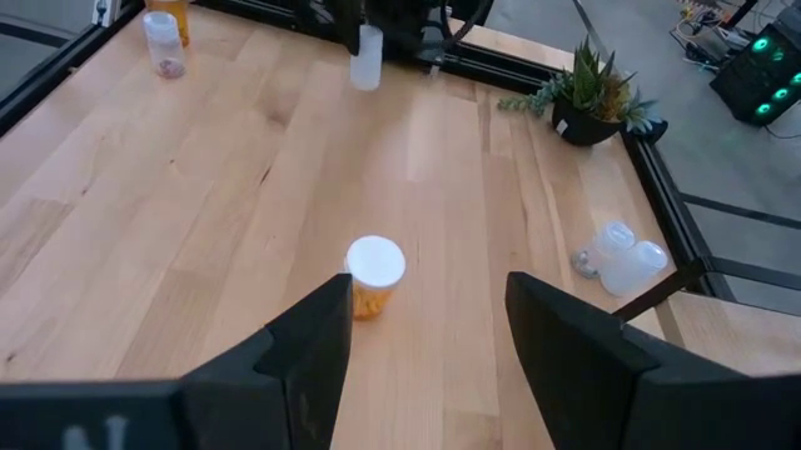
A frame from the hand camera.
> Taking the point where the gripper's fingers meet when closed as the origin, give the x, y, z location of the translucent white bottle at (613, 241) in centimetres along the camera axes, x right, y forward, z up.
(20.1, 28.7, -0.1)
